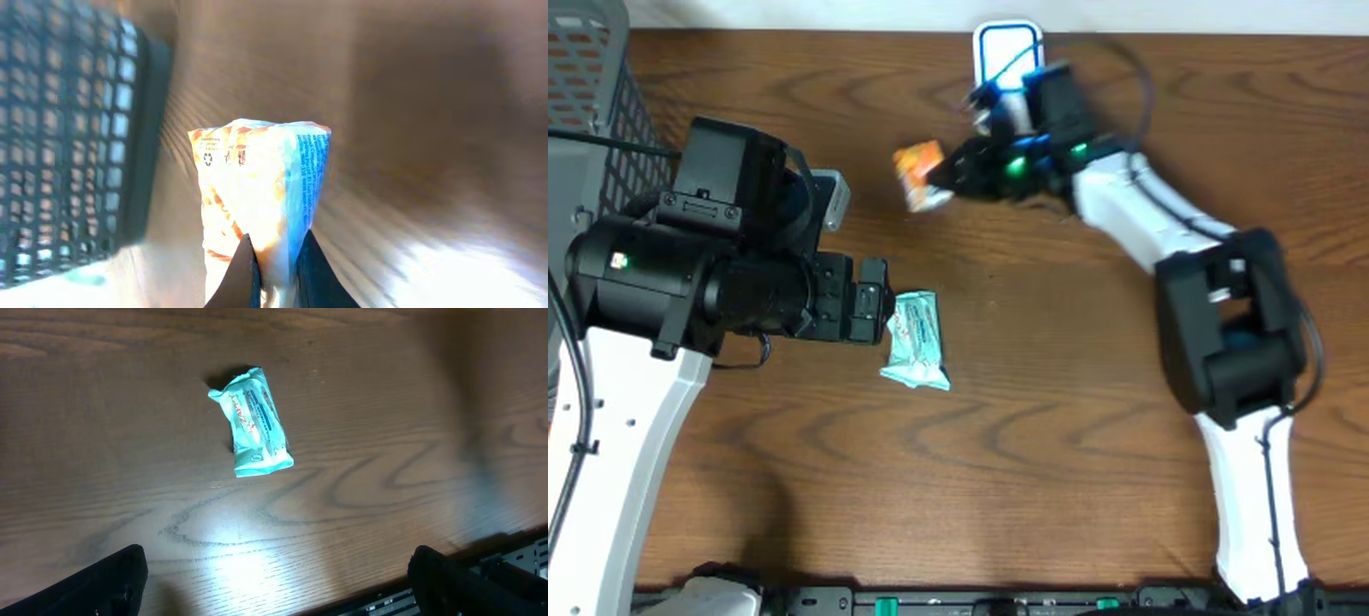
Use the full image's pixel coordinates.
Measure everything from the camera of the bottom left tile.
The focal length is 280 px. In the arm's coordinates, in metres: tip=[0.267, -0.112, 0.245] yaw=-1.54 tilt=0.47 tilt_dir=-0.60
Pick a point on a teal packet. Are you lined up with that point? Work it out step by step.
Teal packet: at (251, 422)
Spot straight below the gripper: (216, 472)
Offset right in the image ≈ 0.036 m
Offset up in the image ≈ 0.060 m
Image right, in the arm's axes = (cos(yaw), sin(yaw)) = (cos(-1.54), sin(-1.54)) = (0.031, -1.000)
Image up, in the arm's axes = (-sin(yaw), cos(yaw)) = (1.000, 0.031)
Move = offset right * image right + offset up * image up = 0.036 * (0.031, -1.000) + 0.060 * (1.000, 0.031) = (0.061, -0.034) m
New position = tip + move = (0.267, -0.112) + (0.061, -0.034) = (0.328, -0.146) m
Length of the move = sqrt(0.061^2 + (-0.034)^2) = 0.070 m
Lined up (within 0.02 m)? 0.070 >= 0.02, so no
